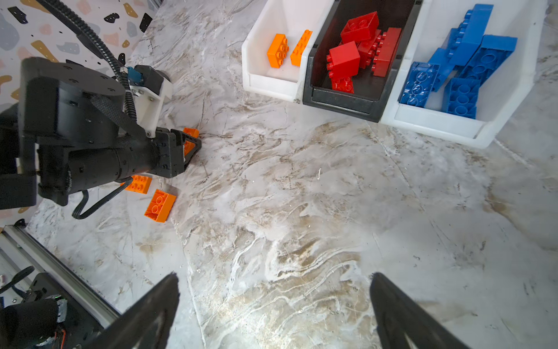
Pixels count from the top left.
range to pixel (188, 209) = 353 mm.
pixel (198, 263) vs pixel (362, 231) nearer = Pixel (362, 231).
range to pixel (483, 320) = 209 mm.
pixel (157, 128) to pixel (198, 263) dist = 208 mm.
